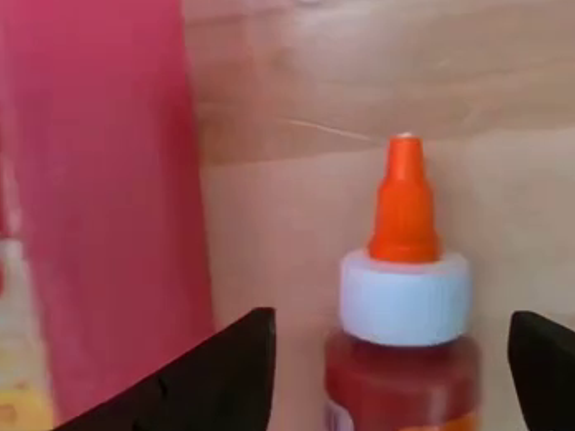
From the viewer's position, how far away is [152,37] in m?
0.13

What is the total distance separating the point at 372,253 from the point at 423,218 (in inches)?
0.51

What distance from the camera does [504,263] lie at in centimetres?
12.3

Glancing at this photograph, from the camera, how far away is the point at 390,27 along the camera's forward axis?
123 millimetres

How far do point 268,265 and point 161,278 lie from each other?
2.7 centimetres

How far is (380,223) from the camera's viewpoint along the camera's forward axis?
0.11 m

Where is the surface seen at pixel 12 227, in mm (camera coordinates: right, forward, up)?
(-65, 135, -3)

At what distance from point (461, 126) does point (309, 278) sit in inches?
2.07

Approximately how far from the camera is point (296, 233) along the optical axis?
5.37 inches

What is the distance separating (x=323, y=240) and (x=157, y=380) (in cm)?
6.7

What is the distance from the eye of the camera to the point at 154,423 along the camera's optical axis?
0.06 m

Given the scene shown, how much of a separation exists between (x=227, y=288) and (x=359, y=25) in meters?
0.07

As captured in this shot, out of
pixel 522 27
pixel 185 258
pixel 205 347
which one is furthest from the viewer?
pixel 185 258

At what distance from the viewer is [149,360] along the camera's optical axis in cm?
12.6

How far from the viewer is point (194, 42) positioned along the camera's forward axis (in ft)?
0.45

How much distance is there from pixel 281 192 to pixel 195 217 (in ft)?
0.07

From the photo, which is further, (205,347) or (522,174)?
(522,174)

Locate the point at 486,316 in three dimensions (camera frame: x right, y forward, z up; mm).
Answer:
(49, 126, -25)

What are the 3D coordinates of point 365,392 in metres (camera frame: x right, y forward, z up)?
(0.016, 0.104, -0.035)

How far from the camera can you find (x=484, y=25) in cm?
11.7

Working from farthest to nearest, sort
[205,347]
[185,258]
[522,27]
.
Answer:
1. [185,258]
2. [522,27]
3. [205,347]

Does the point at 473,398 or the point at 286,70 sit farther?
the point at 286,70

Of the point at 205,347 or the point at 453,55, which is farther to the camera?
the point at 453,55
